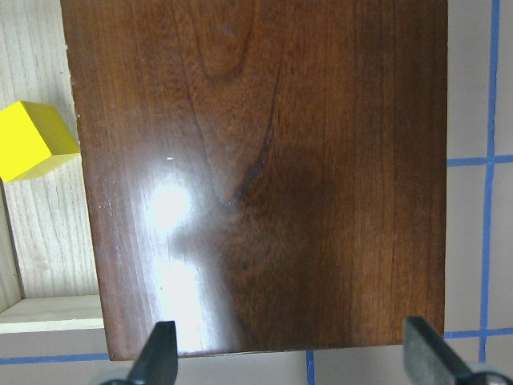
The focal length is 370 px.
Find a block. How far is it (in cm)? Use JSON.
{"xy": [32, 139], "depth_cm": 30.0}
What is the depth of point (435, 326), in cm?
28.2
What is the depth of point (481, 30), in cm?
45.2
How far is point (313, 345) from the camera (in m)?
0.28
